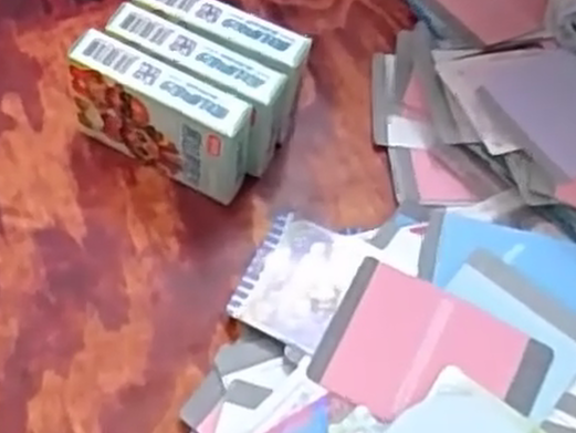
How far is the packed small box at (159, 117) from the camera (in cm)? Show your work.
Opposite edges: (69, 70), (246, 160)
Physical span ≈ 9.9 cm
Span in pixels = √((246 - 69)² + (160 - 70)²) = 199 px
Focal length ≈ 880 px
Depth = focal length · physical span / span in pixels = 880 · 9.9 / 199 = 43.8 cm
